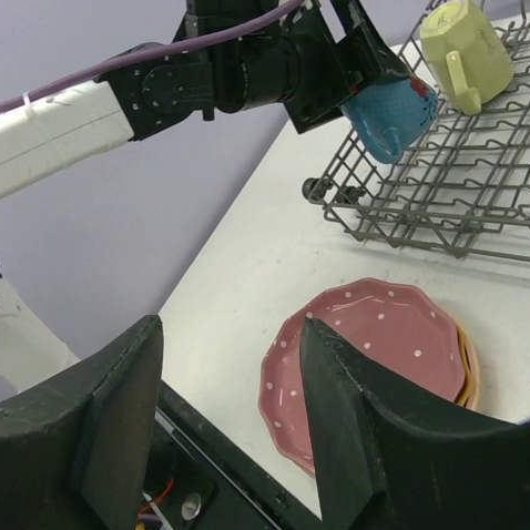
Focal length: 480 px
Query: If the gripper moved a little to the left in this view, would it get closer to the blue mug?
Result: no
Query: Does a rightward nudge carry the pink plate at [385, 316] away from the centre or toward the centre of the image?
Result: away from the centre
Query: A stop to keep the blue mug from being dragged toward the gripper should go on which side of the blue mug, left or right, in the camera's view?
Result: left
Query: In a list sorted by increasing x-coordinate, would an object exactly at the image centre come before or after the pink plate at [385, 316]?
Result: before
